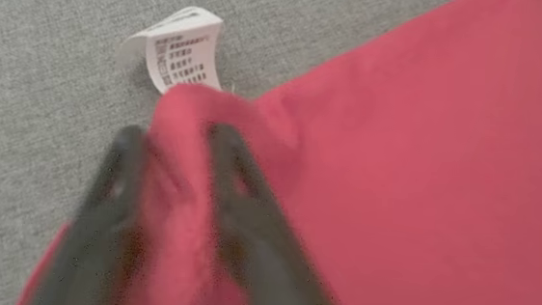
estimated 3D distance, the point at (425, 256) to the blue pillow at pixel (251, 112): no blue pillow in this image
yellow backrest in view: false
the point at (30, 57) distance from lens: 0.144 m
red garment in view: true
label pixel: (182, 53)
